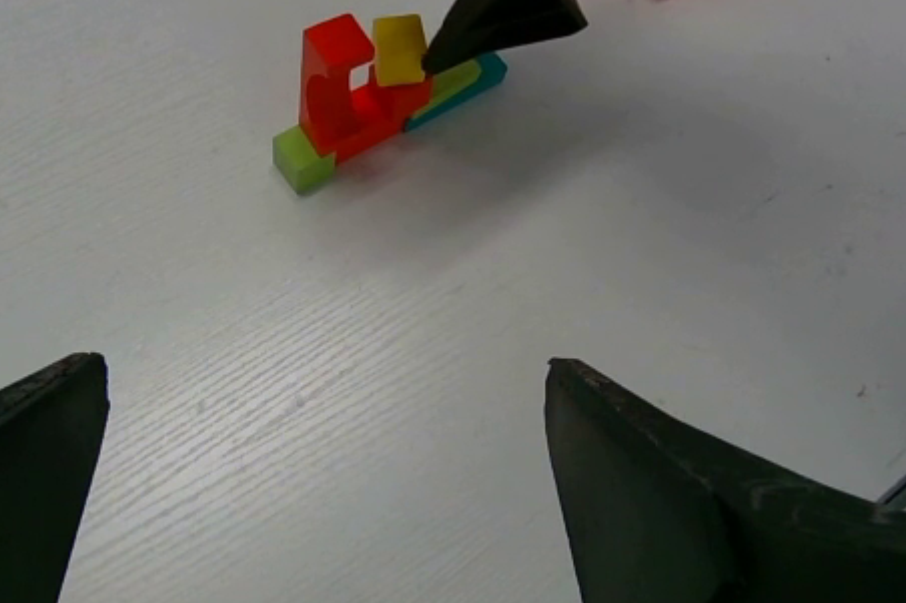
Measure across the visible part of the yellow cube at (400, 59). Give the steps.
Physical size ≈ 3.3 cm
Opposite edges: (398, 17), (402, 85)
Apparent size = √((402 - 398)² + (85 - 17)²) = 68 px
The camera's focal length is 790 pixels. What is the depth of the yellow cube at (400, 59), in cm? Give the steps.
Distance = focal length × physical size / apparent size = 790 × 3.3 / 68 = 38.3 cm
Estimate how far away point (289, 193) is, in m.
0.438
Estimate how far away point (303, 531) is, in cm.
36.8
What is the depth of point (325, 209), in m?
0.435
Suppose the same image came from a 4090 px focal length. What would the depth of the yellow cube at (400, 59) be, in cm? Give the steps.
Distance = focal length × physical size / apparent size = 4090 × 3.3 / 68 = 198.5 cm
